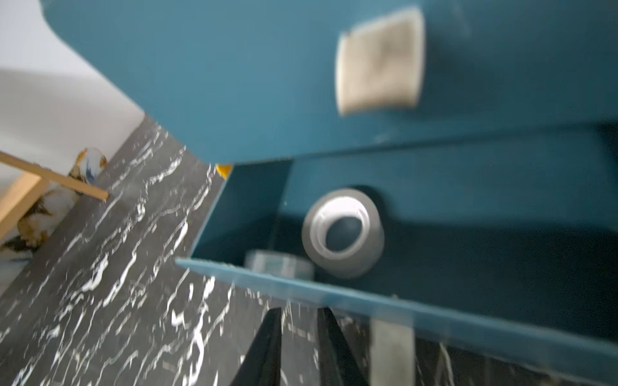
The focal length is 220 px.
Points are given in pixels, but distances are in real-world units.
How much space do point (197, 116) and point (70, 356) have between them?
0.910ft

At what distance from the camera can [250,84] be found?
0.063m

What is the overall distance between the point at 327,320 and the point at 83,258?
1.175 ft

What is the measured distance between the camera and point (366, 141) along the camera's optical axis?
68 millimetres

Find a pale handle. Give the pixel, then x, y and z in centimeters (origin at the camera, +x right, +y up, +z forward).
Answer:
(379, 61), at (1.4, 2.2, 3.8)

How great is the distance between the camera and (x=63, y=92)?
429mm

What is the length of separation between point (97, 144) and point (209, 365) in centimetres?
55.7

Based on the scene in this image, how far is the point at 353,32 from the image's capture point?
0.146 ft

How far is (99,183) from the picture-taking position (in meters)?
0.393

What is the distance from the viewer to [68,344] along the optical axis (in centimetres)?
21.5

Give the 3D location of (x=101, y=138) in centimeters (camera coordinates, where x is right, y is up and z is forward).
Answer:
(-44.5, 12.1, 48.6)

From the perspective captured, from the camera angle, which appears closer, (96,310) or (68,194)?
(96,310)

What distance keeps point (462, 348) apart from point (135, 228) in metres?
0.327

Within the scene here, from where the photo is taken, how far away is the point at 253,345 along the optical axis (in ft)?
0.234

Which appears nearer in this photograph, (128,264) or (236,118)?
(236,118)

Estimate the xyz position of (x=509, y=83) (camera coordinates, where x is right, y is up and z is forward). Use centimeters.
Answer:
(4.4, 2.2, 4.5)

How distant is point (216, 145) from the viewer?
0.301ft

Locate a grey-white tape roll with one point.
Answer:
(343,234)

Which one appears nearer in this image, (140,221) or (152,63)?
(152,63)
